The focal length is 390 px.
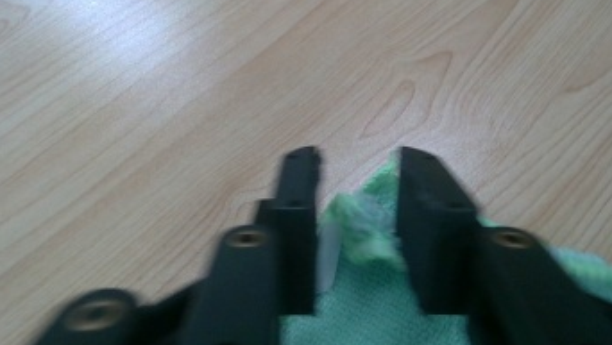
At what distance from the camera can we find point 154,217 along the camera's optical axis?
0.147 metres

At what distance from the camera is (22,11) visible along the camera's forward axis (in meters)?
0.205

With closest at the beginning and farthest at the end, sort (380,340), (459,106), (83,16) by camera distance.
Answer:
(380,340) → (459,106) → (83,16)

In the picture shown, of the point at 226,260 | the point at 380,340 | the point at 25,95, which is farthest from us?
the point at 25,95

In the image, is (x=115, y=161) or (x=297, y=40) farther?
(x=297, y=40)

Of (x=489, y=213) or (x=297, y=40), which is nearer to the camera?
(x=489, y=213)

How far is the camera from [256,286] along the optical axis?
0.211 feet

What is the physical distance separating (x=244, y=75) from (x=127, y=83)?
52 mm

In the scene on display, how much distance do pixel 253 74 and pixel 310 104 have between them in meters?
0.031

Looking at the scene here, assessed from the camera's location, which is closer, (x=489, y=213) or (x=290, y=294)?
(x=290, y=294)

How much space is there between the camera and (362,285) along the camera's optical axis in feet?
0.368

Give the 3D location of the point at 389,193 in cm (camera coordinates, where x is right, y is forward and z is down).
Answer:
(2.9, 13.3, 0.8)

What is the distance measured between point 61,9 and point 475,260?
224 millimetres

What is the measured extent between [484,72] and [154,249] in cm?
15.1

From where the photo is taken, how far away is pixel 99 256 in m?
0.141

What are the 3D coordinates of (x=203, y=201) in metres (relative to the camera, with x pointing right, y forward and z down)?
(-0.038, 0.148, 0.011)

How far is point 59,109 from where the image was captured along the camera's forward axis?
6.84 inches

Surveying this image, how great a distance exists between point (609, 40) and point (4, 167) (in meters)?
0.265

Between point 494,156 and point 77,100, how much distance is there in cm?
17.6

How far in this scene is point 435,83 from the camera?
16.5 centimetres

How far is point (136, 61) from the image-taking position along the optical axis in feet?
0.602

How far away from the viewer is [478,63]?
0.552 ft

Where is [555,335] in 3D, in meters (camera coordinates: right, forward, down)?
(0.034, 0.050, 0.022)
